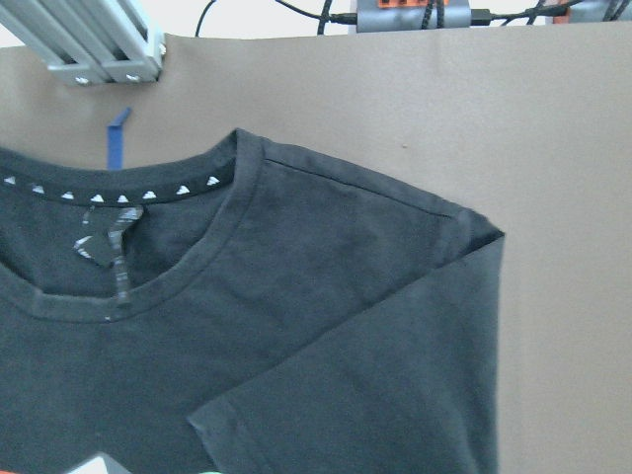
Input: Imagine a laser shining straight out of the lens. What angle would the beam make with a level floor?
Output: 81 deg
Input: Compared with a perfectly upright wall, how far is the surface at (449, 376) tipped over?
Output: 89 deg
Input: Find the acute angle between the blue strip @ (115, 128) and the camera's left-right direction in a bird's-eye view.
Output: 85 deg
